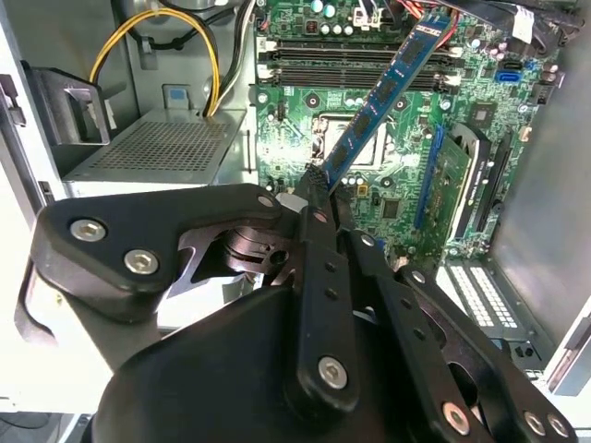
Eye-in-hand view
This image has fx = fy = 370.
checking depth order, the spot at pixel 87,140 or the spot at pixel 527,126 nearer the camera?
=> The spot at pixel 87,140 is the nearer one.
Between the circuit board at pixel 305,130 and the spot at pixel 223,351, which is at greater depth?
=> Probably the circuit board at pixel 305,130.
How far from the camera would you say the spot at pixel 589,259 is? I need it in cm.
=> It's roughly 25.7 centimetres from the lens.
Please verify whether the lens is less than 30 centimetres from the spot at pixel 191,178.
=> Yes
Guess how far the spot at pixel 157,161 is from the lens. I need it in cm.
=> The depth is 22.8 centimetres.
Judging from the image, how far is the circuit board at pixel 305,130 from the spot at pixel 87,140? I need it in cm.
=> ~18.5 centimetres
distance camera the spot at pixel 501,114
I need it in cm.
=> Looks like 31.3 centimetres.
